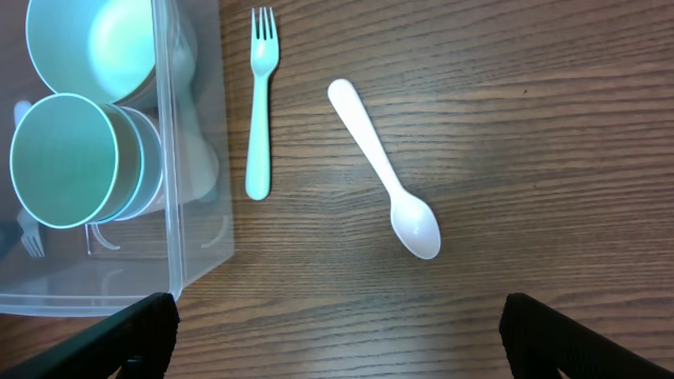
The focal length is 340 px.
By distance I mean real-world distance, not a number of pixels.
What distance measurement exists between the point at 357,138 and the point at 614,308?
0.753ft

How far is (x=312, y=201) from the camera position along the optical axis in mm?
293

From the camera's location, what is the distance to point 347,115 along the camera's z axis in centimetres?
27.7

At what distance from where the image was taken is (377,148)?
0.272 meters

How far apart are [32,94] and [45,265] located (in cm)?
17.8

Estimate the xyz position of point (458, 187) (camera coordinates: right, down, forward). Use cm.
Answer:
(9.8, 0.0, 26.8)

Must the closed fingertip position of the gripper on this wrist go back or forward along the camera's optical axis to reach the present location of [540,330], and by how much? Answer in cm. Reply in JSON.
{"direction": "back", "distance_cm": 1.8}

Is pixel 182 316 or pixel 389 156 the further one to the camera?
pixel 182 316

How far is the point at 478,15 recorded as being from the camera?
261mm

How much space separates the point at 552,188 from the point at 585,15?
12.8 cm

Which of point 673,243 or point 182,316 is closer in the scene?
point 673,243

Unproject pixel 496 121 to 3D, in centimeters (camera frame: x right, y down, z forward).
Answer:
(12.5, -5.1, 26.1)

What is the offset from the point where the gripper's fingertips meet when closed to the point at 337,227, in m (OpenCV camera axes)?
(0.003, -0.001, 0.194)

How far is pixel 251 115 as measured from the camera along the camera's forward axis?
0.985 feet

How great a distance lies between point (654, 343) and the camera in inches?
9.66

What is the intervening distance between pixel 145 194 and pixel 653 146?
347 millimetres

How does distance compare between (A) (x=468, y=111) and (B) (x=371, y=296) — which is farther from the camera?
(B) (x=371, y=296)

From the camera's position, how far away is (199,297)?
0.318m

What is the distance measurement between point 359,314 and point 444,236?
97 mm

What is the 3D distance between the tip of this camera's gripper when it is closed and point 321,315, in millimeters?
214

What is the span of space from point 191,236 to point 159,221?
0.102 m

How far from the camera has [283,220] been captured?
29.8 centimetres

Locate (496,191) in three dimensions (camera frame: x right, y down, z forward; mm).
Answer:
(126, 2, 263)

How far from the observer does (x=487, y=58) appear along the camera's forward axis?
26.1 cm

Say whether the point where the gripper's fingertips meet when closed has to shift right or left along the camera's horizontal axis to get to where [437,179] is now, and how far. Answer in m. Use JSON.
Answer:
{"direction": "right", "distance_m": 0.083}
